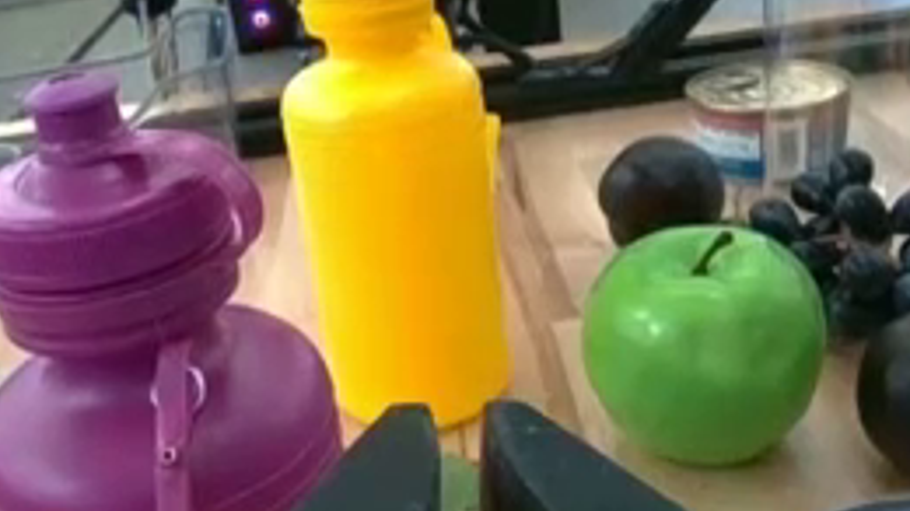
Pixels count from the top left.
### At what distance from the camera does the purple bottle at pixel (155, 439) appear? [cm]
Roughly 19.6 cm.

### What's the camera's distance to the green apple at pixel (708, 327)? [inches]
Roughly 14.2 in.

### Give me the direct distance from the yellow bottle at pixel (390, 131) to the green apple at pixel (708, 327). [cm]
I get 12.2 cm.

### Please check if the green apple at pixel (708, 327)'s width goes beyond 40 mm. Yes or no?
yes

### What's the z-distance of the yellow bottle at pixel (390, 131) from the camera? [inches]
Around 15.1 in.

